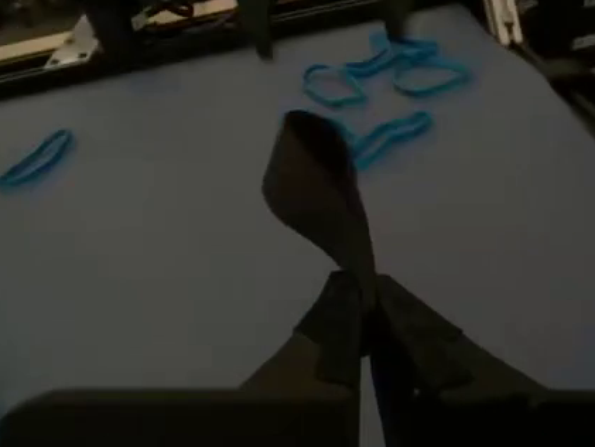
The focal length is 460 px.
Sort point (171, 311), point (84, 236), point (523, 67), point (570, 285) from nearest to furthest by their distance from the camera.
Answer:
point (570, 285) → point (171, 311) → point (84, 236) → point (523, 67)

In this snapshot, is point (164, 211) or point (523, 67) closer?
point (164, 211)

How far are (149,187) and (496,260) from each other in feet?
0.794

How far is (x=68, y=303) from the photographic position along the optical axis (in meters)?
0.274

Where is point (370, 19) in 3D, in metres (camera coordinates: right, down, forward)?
(0.078, -0.216, 0.476)

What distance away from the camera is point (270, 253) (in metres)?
0.269

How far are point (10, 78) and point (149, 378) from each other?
1.419 feet

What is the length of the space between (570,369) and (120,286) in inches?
9.35

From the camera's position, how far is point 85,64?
0.492 metres

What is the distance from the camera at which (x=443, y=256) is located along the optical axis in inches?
9.47

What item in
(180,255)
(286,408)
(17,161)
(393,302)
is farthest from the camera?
(17,161)

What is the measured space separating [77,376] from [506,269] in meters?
0.224

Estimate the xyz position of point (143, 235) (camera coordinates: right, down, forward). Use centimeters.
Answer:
(-9.9, 0.8, 30.4)

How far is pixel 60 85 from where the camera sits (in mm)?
504

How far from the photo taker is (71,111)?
0.460 m

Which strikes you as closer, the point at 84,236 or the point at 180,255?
the point at 180,255

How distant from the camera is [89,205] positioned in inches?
13.36

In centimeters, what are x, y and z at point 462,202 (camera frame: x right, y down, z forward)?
(9.8, -1.2, 26.4)

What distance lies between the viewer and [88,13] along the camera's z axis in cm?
46.6

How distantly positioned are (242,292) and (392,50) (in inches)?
10.67

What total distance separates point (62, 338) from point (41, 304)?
0.115 feet

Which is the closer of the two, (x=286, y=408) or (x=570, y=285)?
(x=286, y=408)

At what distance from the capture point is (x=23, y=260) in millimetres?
310
